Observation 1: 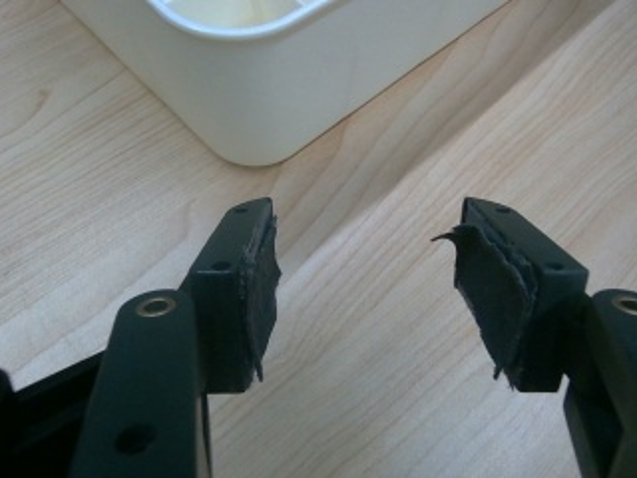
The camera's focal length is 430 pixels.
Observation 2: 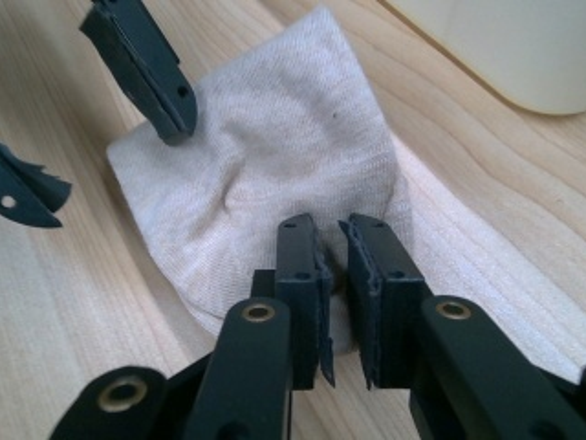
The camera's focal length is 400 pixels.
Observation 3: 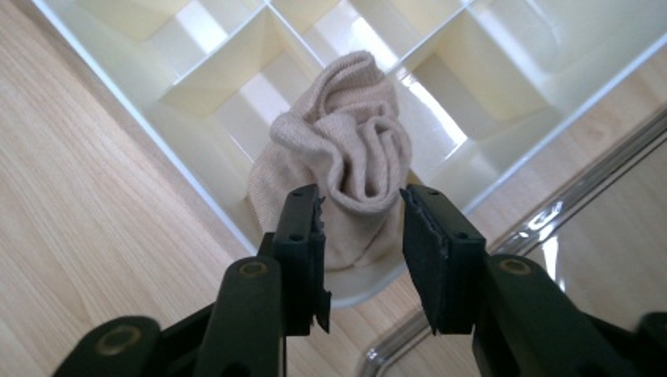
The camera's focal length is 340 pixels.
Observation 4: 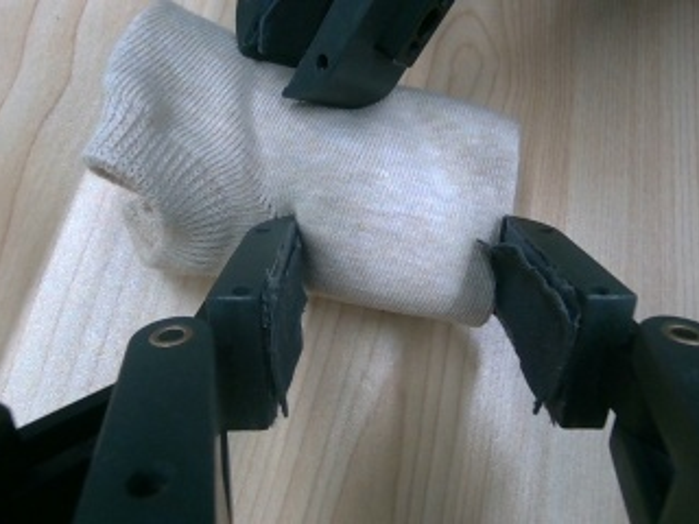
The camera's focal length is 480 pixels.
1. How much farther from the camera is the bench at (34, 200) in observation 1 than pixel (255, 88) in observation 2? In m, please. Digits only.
0.086
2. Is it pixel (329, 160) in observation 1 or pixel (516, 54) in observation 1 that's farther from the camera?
pixel (516, 54) in observation 1
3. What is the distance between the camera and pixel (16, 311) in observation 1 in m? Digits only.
0.165
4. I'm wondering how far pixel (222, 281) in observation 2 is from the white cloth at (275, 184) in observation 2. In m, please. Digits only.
0.027
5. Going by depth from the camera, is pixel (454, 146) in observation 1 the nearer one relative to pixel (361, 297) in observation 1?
no
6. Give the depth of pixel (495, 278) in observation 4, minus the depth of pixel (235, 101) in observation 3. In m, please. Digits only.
-0.105
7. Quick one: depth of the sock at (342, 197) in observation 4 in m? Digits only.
0.090
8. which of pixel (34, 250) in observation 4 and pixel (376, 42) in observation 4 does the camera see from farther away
pixel (34, 250) in observation 4
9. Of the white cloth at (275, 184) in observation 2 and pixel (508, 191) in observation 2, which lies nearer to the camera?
white cloth at (275, 184) in observation 2
